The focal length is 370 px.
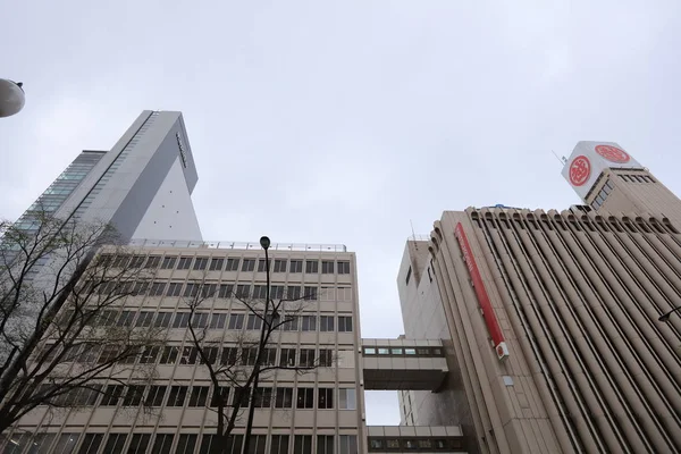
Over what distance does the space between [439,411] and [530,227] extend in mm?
24620

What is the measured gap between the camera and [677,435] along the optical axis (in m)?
26.8

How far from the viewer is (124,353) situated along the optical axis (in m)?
17.3

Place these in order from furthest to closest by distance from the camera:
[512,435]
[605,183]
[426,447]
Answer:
[605,183] → [426,447] → [512,435]

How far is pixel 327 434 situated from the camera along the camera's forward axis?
28047 millimetres

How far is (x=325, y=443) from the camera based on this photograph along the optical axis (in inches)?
1089

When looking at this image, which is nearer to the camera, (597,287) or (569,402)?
(569,402)

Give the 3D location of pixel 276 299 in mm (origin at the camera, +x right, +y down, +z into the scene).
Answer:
(-6602, 7420, 37938)

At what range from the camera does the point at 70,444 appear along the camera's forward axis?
27047 mm

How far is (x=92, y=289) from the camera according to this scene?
18.6 meters

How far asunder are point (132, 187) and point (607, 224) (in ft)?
222

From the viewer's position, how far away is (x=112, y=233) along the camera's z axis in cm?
2673

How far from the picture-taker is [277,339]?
3366 cm

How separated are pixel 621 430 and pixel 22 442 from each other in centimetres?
4426

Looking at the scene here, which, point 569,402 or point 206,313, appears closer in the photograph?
point 569,402

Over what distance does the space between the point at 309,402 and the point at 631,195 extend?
219ft

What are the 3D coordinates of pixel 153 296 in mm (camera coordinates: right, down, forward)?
(-18635, 6967, 36781)

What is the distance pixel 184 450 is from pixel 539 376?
1107 inches

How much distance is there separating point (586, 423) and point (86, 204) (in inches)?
2488

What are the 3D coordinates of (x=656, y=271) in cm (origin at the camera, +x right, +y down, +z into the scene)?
(3511, 498, 4094)

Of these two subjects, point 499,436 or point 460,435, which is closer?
point 499,436

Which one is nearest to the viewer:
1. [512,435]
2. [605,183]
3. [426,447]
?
[512,435]

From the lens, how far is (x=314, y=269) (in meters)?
40.2
